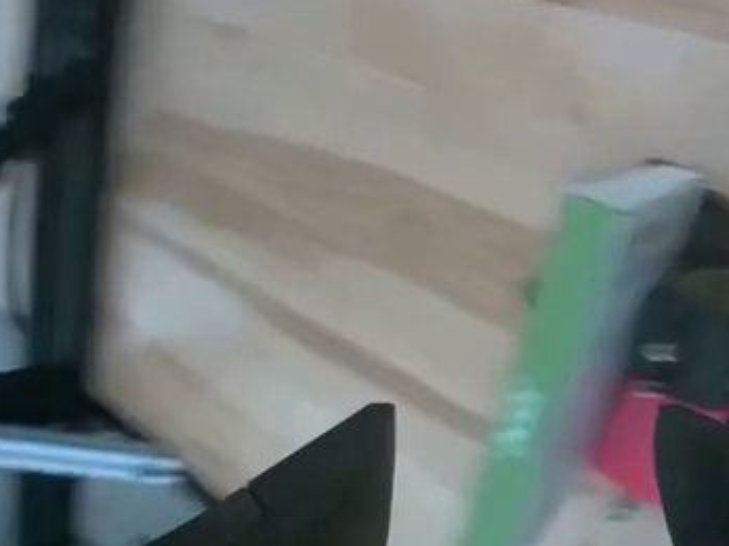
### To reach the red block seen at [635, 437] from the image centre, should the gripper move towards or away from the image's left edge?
away from

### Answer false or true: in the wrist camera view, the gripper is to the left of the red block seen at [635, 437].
true

